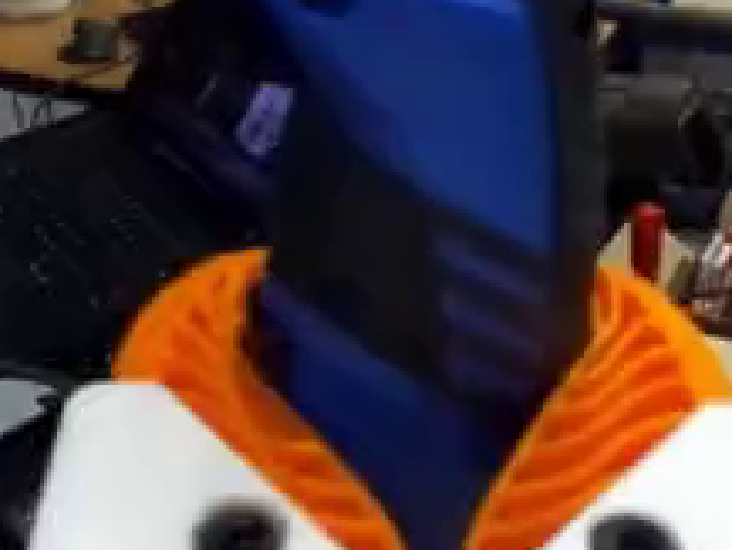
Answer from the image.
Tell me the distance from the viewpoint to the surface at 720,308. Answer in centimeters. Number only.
114.3
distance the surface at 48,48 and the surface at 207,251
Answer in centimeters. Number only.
89.9
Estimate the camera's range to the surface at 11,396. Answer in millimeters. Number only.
463
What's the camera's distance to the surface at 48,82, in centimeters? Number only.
167.7
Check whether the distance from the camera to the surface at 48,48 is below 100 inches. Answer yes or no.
Yes
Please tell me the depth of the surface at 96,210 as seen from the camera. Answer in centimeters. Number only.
107.5
